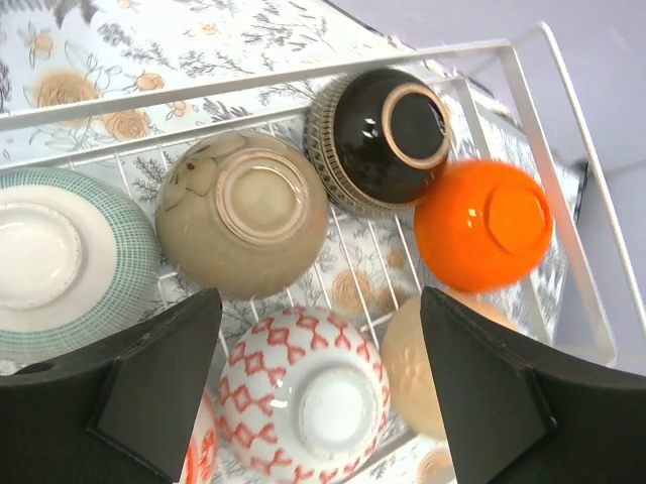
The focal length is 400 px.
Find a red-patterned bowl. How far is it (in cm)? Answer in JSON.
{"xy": [304, 392], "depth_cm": 21.6}
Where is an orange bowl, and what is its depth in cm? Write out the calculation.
Position in the image: (482, 221)
Edges: (441, 281), (526, 173)
Size in pixels = √((526 − 441)² + (281 − 173)²) = 137 px
True size ≈ 10.3 cm
Distance from the camera = focal length × true size ÷ size in pixels = 400 × 10.3 ÷ 137 = 30.1 cm
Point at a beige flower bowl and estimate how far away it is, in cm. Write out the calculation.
Position in the image: (240, 217)
Edges: (163, 183), (322, 244)
Size in pixels = √((322 − 163)² + (244 − 183)²) = 170 px
True size ≈ 9.8 cm
Distance from the camera = focal length × true size ÷ size in pixels = 400 × 9.8 ÷ 170 = 23.1 cm
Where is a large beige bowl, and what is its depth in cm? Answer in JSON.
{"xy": [405, 358], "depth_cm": 26.9}
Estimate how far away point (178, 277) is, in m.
0.293
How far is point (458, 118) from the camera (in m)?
0.407
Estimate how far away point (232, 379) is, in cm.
23.7
